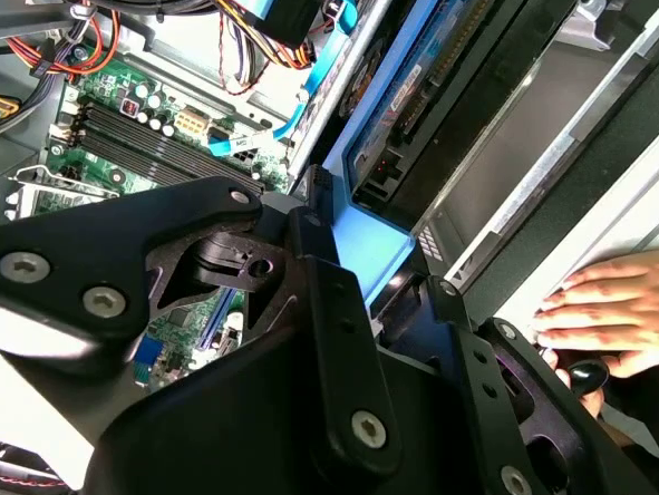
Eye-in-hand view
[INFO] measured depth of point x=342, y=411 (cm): 7
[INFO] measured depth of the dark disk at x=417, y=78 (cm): 13
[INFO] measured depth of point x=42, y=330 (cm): 6
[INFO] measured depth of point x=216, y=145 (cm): 26
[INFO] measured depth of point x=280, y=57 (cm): 24
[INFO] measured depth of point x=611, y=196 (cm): 36
